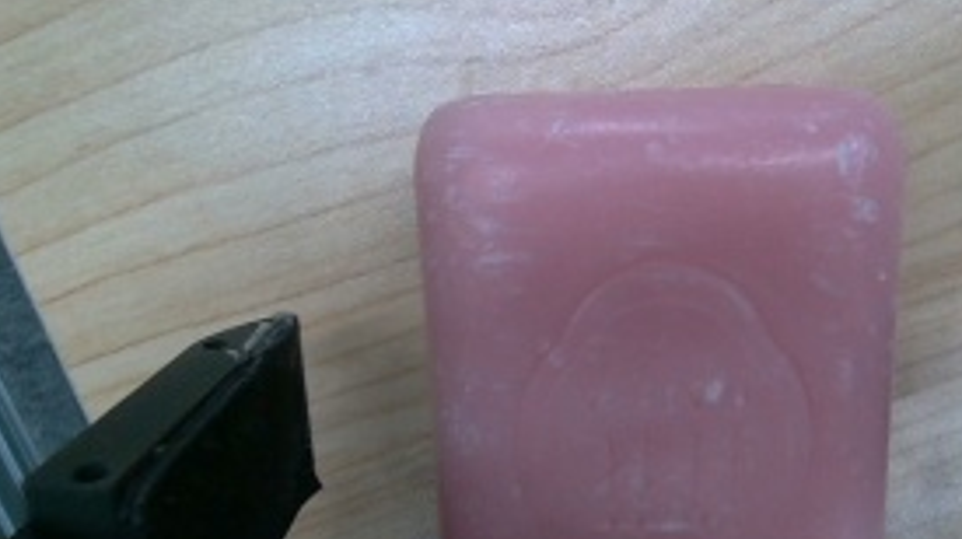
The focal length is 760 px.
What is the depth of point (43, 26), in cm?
10.4
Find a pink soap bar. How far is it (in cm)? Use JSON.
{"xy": [659, 225], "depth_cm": 7.9}
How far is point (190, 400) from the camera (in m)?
0.07
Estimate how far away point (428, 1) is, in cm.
10.1
